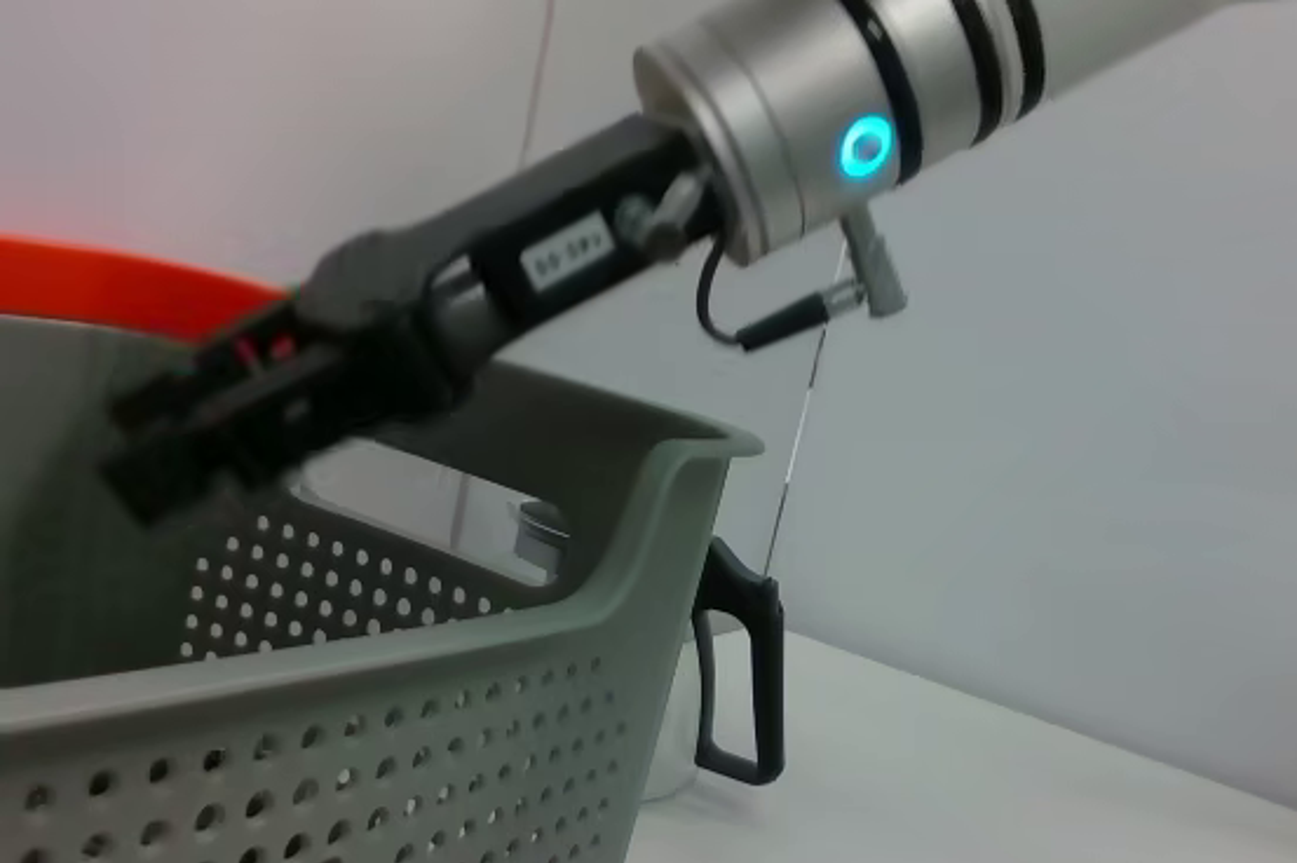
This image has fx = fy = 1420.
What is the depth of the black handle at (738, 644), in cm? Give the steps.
Physical size ≈ 10.1 cm
Edge pixels: (738, 559), (738, 779)
Size in the image = 779 - 559 = 220 px
Distance = focal length × physical size / size in the image = 1420 × 10.1 / 220 = 65.2 cm
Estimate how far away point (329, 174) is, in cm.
54.6
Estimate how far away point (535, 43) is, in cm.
62.2
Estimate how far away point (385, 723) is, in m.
0.27
